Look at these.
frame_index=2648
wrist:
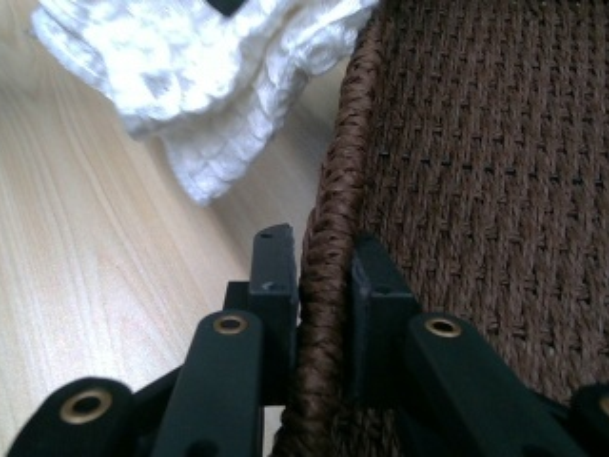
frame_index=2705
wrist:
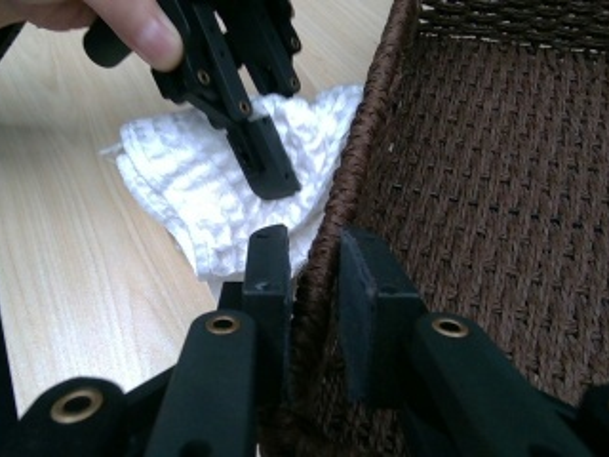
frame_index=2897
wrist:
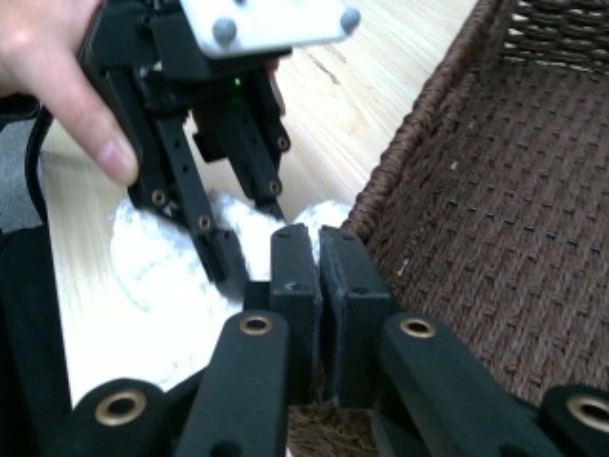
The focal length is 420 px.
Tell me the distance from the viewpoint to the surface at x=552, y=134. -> 29.1 centimetres.
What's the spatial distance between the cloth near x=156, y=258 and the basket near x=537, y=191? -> 23.3 centimetres.
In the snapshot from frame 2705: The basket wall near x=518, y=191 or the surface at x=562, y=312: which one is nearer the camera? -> The surface at x=562, y=312.
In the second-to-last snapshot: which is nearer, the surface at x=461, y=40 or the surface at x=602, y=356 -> The surface at x=602, y=356.
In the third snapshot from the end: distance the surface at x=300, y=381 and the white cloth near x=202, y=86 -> 8.5 centimetres.
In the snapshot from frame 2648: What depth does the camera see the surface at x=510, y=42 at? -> 29.1 centimetres.
